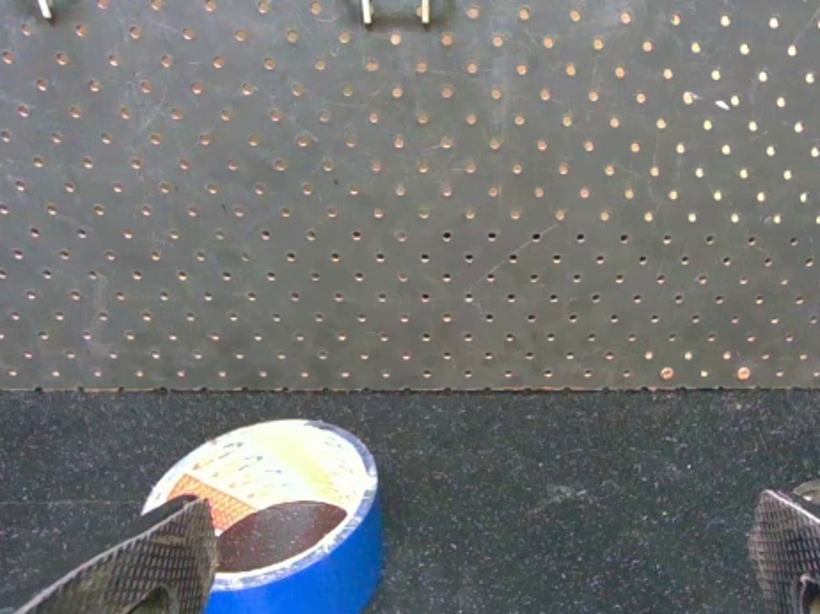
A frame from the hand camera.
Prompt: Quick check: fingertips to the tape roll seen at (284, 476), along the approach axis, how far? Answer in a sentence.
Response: Measured along the approach axis, the fingertips are short of the tape roll seen at (284, 476) by 0.140 meters.

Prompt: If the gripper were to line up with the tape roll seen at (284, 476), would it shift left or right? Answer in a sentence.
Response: To center on the tape roll seen at (284, 476), the arm must translate left.

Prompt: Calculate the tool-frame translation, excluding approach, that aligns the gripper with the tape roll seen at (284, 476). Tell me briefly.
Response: It's 0.101 meters left and 0.126 meters down.

